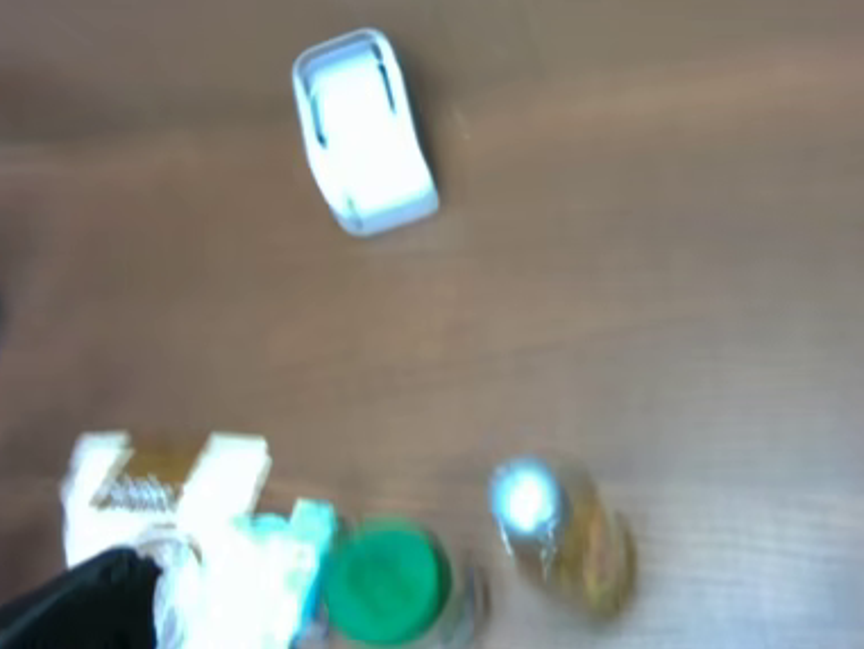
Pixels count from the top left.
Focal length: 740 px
The small amber bottle seen at (558, 532) is located 230mm from the end effector's fingertips.
With the gripper as reference, the green-lidded jar seen at (379, 591) sits to the left.
For the fingertips to be even with the green-lidded jar seen at (379, 591), the arm must advance 221mm.
